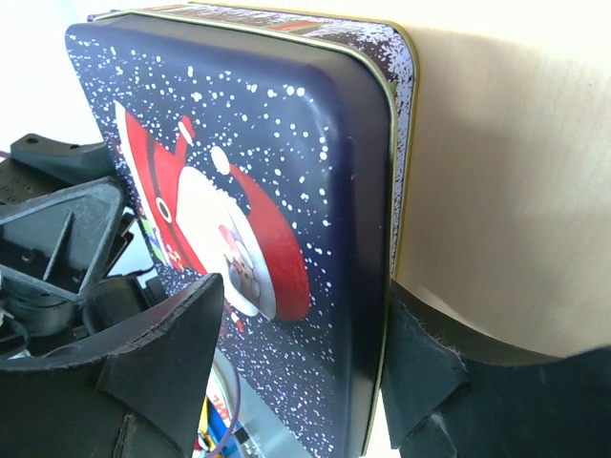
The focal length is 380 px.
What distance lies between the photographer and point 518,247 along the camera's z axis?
111mm

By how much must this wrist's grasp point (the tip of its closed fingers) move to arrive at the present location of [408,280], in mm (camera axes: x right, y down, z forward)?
(48, 1, 10)

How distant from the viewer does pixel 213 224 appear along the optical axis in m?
0.14

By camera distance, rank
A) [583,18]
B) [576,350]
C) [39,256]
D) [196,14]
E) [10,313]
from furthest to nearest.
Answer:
[10,313] → [39,256] → [196,14] → [576,350] → [583,18]

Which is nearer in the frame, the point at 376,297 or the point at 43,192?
the point at 376,297

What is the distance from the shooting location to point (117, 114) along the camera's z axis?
0.541 ft

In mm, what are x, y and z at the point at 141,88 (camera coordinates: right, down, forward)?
(-59, -51, 134)

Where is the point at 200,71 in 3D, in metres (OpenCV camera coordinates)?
(-0.029, -0.044, 0.102)

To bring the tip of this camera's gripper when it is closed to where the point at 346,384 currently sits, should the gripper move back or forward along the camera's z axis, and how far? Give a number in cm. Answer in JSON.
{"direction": "back", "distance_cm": 2.7}

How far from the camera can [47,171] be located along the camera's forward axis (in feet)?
0.85

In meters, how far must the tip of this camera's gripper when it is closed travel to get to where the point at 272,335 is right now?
0.02

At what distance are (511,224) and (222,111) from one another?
0.09m

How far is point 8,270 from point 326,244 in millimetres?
222

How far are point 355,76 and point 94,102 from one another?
0.490ft

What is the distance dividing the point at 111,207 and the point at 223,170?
12.6 cm

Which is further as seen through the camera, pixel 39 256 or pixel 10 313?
pixel 10 313

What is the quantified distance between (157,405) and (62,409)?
0.03 metres

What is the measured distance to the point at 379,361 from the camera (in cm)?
12.2

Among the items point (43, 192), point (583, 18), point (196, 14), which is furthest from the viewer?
point (43, 192)

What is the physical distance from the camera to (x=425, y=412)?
77 millimetres

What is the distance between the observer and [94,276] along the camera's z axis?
0.23 meters

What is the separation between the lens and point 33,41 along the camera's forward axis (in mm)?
496

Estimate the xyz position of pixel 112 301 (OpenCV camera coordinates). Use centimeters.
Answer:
(-21.0, 7.5, 40.3)

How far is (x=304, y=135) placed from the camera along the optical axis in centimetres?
8.3

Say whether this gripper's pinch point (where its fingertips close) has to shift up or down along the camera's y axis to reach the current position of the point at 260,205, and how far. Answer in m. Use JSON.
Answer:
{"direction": "up", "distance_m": 0.027}

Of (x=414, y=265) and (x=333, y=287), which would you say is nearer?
(x=333, y=287)
